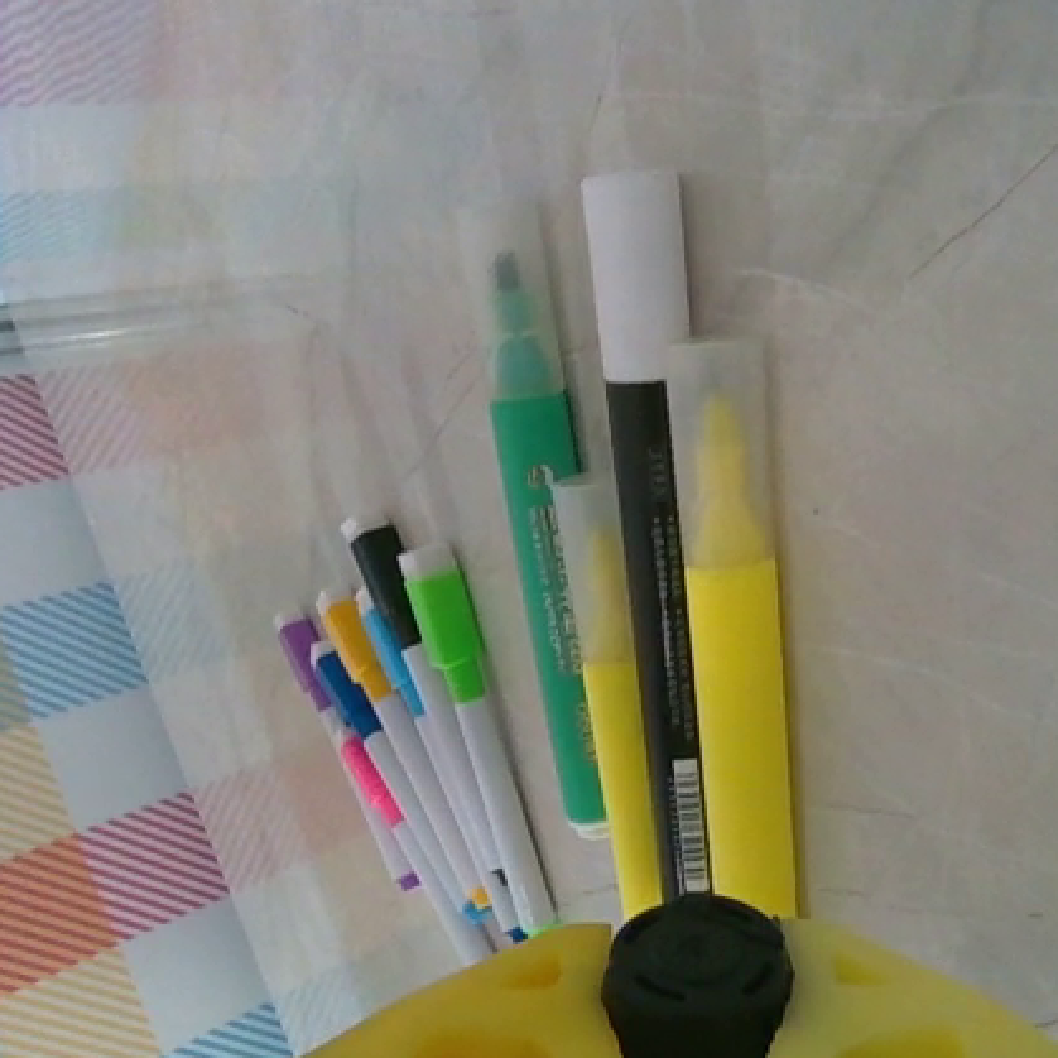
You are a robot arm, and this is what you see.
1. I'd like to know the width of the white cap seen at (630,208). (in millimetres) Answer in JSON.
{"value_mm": 16}
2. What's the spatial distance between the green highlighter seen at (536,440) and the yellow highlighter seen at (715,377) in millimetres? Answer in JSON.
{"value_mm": 52}
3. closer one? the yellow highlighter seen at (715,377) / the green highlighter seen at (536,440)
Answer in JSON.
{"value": "yellow highlighter"}
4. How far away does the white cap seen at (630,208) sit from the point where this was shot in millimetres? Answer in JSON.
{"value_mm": 154}
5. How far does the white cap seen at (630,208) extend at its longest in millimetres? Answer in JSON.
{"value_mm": 32}
